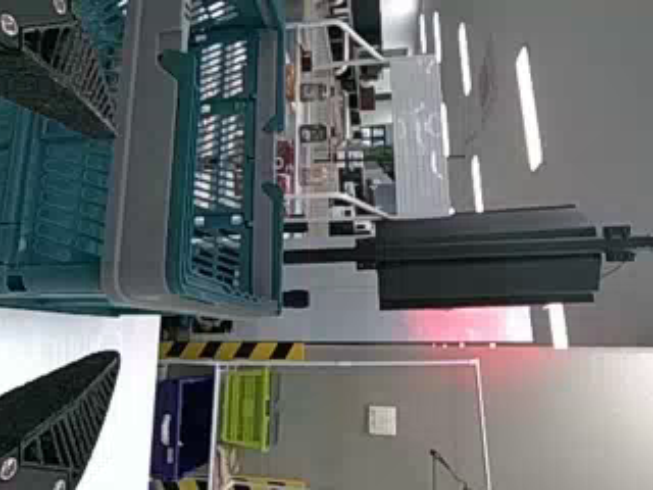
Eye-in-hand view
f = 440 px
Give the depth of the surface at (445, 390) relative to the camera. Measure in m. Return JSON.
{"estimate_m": 2.09}

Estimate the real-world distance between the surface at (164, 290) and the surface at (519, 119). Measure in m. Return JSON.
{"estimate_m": 5.00}

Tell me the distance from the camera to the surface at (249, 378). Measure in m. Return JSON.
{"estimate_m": 1.89}

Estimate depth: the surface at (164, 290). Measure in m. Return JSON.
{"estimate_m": 0.29}

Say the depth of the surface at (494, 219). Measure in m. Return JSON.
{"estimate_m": 1.59}

